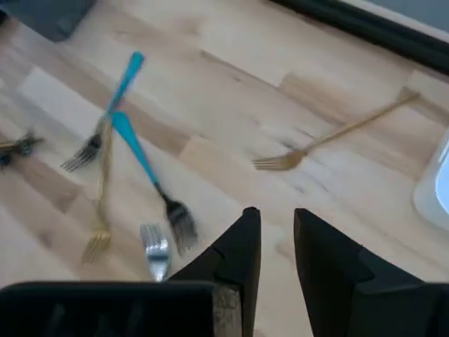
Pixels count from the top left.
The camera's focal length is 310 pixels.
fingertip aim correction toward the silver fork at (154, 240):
117 millimetres left; 135 millimetres down
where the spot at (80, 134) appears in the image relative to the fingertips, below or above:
above
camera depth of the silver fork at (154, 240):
337 millimetres
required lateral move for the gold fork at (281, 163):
right
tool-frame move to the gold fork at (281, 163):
22 millimetres right; 53 millimetres down; 214 millimetres forward
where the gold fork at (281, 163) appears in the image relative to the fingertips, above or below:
above
